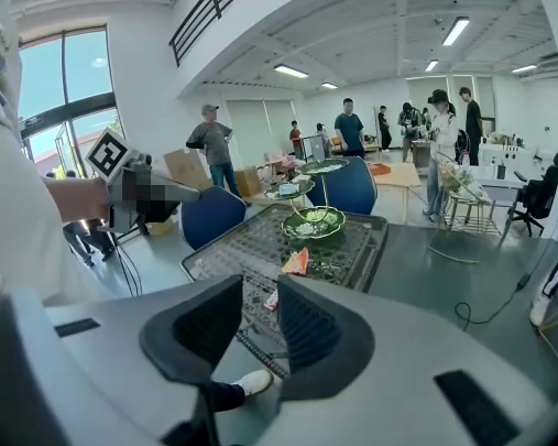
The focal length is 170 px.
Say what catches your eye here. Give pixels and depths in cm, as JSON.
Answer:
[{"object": "stand", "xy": [314, 224], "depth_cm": 66.0}, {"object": "orange packet", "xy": [296, 261], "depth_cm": 48.4}]

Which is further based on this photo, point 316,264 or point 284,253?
point 284,253

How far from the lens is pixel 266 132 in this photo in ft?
15.236

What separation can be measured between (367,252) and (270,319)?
0.352 m

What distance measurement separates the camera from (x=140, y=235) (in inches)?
107.61

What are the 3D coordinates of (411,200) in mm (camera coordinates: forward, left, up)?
(2173, -2000, 267)

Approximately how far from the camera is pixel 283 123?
5.105m

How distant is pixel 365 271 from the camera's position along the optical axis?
1.473 feet

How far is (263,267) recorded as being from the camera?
0.565 meters

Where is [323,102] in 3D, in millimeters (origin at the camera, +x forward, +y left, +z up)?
(5110, -1730, 4352)

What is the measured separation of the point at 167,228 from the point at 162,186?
10.510 ft

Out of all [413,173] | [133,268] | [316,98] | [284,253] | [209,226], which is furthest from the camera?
[316,98]

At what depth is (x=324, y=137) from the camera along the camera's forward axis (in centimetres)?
421.8

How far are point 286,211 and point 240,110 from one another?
13.995 ft

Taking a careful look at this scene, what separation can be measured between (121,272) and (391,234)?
3211mm

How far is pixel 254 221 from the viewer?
85.3cm

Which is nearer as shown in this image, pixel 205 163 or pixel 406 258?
pixel 406 258

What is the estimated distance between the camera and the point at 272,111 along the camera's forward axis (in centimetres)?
459.2
